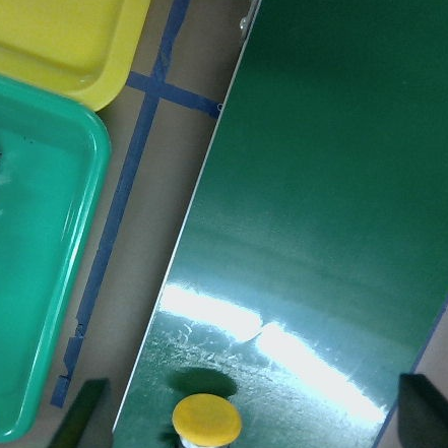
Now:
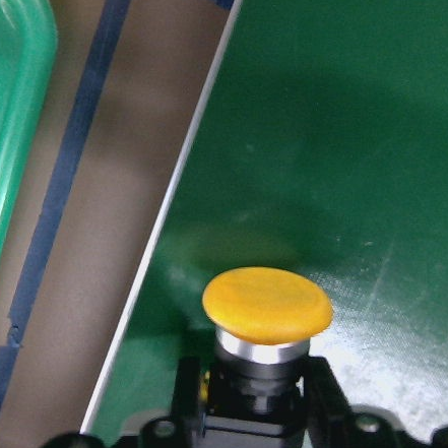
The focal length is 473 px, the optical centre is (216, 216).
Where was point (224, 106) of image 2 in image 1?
[205, 196]
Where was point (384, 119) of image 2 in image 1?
[296, 201]
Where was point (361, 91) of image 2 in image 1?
[281, 186]
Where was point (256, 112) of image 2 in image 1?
[223, 199]
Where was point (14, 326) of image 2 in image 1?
[80, 324]
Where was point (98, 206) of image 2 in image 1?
[134, 244]
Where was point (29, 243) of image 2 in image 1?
[90, 269]
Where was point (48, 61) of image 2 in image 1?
[105, 162]
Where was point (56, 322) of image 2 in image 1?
[107, 321]
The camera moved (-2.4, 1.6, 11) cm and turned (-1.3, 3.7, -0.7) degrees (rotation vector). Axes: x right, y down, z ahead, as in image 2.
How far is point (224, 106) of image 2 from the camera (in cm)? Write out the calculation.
Match in image 1: (205, 196)
Lens distortion: small
Without the rotation = (205, 196) rotated by (1.3, -3.7, 0.7) degrees = (175, 185)
Shift in y = 185 - 106 = 79 px
Pixels from centre = 185 - 216 = -31 px
Depth = (focal length · move down - pixels from centre · move ahead) / shift = (473 · 1.6 - (-31) · 11) / 79 = (756.8 - (-341)) / 79 = 1097.8 / 79 = 13.9 cm
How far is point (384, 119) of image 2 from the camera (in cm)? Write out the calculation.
Match in image 1: (296, 201)
Lens distortion: small
Without the rotation = (296, 201) rotated by (1.3, -3.7, 0.7) degrees = (265, 191)
Shift in x = 265 - 384 = -119 px
Pixels from centre = 265 - 216 = 49 px
Depth = (focal length · move right - pixels from centre · move ahead) / shift = (473 · (-2.4) - 49 · 11) / (-119) = (-1135.2 - 539) / (-119) = -1674.2 / (-119) = 14.1 cm
